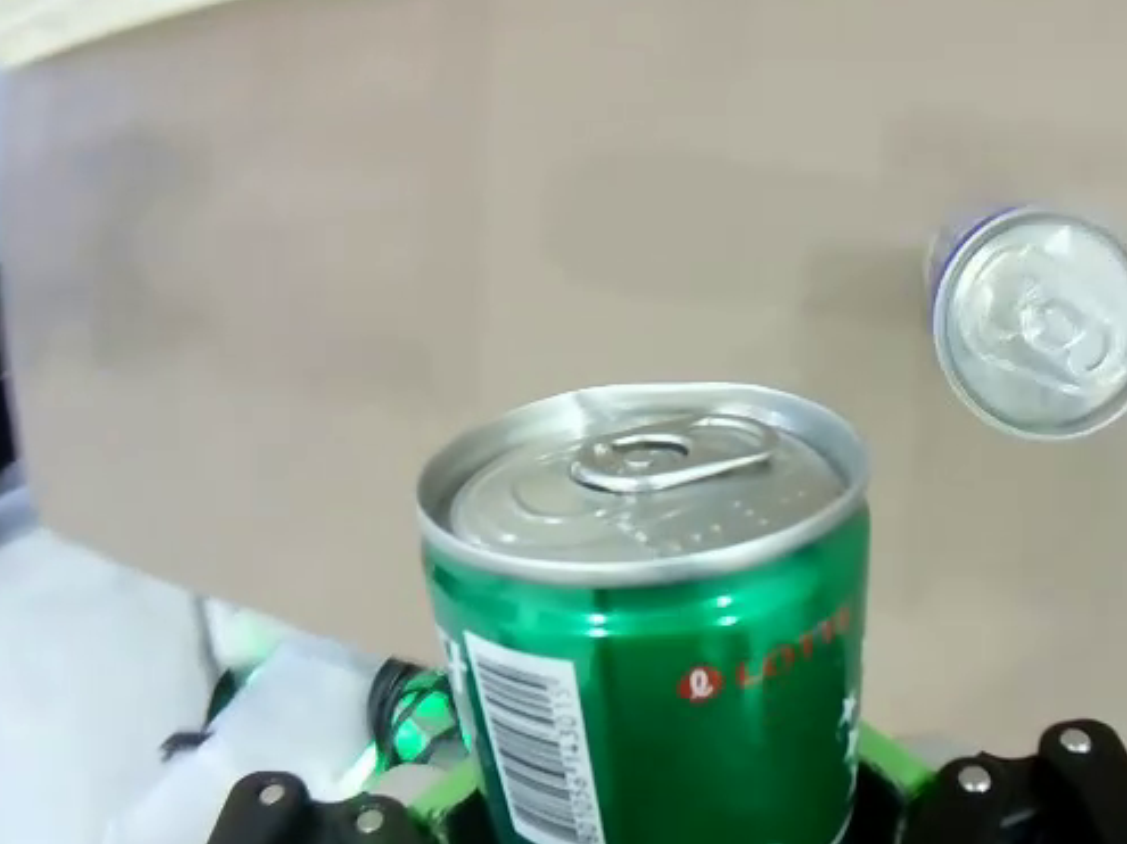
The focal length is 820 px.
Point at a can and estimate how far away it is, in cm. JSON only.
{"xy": [647, 551], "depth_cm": 7.7}
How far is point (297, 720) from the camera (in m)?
0.530
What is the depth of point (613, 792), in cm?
8.1
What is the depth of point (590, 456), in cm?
9.5
